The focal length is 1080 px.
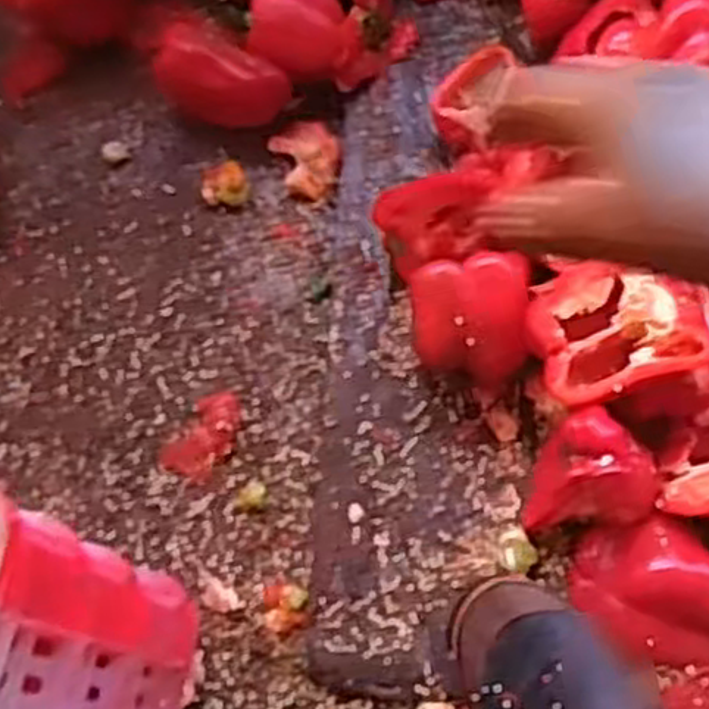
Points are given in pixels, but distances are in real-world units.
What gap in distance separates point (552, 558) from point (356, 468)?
13.8 cm

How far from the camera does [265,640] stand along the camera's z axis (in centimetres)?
68.3

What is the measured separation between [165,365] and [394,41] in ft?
0.960

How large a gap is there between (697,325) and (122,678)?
1.221 feet

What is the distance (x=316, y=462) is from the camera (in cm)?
71.3

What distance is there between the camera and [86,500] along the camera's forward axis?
72.6 centimetres

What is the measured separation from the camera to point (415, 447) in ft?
2.298

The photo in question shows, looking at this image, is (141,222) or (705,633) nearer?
(705,633)

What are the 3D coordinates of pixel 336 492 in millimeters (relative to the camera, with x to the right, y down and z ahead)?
(-11, 88, 702)

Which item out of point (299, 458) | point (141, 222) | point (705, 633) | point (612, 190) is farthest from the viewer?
point (141, 222)

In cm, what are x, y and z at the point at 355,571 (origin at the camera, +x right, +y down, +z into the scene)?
(0.1, 13.5, 67.9)

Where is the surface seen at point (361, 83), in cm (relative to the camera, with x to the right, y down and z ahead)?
(0.5, -20.1, 80.1)

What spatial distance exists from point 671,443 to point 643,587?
3.65 inches

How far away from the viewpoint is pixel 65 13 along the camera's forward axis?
805 mm

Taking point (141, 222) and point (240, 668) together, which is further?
point (141, 222)

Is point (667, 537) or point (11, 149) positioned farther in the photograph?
point (11, 149)

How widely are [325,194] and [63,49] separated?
0.240 metres

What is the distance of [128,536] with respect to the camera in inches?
28.28

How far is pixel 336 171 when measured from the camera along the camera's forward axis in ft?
2.574

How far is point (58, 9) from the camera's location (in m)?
0.796

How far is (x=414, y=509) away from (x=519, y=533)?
7.1cm

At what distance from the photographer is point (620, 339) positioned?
0.638m

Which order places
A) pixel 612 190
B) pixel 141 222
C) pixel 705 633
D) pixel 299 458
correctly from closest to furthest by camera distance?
pixel 612 190 → pixel 705 633 → pixel 299 458 → pixel 141 222
